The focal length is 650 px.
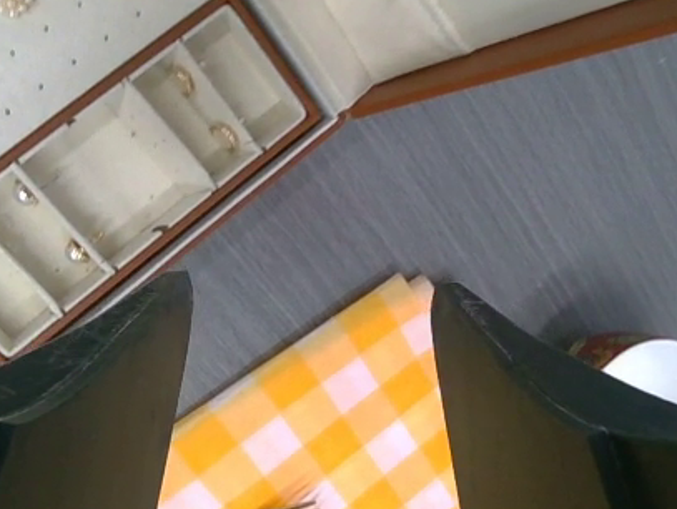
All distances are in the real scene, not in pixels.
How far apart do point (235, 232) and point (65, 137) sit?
0.361 ft

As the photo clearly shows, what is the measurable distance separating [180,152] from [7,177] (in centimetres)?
6.2

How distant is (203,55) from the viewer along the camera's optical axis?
0.803 feet

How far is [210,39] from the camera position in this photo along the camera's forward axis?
0.244 m

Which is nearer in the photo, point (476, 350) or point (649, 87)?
point (476, 350)

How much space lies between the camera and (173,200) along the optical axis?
259 mm

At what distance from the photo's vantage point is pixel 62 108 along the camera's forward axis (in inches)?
8.82

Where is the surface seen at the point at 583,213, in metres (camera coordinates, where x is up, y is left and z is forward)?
(0.025, -0.150, 0.403)

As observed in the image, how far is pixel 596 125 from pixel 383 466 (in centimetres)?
23.9

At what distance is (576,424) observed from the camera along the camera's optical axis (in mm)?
69

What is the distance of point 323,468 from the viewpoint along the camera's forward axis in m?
0.367

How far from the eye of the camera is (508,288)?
1.293 ft

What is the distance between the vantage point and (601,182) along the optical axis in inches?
15.91

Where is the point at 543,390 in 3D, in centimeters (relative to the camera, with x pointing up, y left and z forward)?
(-1.7, -2.6, 8.4)

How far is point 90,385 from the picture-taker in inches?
3.41

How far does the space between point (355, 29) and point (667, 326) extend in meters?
0.323

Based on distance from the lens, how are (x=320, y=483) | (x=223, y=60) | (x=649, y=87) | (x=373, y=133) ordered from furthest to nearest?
1. (x=649, y=87)
2. (x=320, y=483)
3. (x=373, y=133)
4. (x=223, y=60)

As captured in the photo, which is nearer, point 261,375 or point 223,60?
point 223,60

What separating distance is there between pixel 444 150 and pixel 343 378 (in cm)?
13.6

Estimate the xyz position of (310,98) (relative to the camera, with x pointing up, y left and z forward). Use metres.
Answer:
(0.063, 0.012, 0.262)

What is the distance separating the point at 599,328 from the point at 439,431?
128 mm

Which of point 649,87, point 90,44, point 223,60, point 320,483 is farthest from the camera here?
point 649,87

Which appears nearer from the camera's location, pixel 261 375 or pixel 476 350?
pixel 476 350
